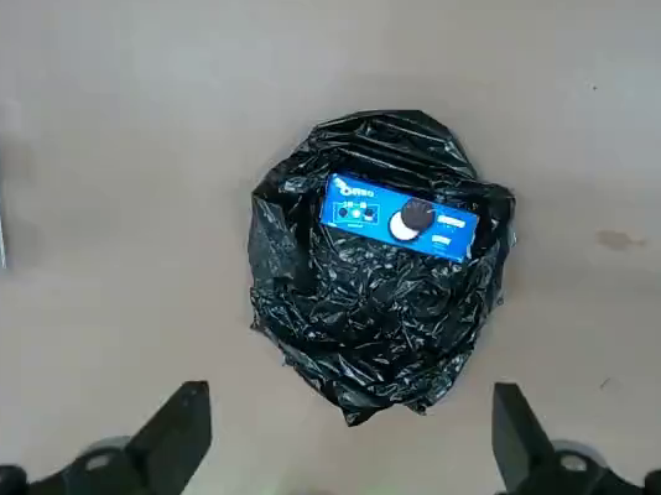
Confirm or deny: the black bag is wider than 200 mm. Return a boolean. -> True
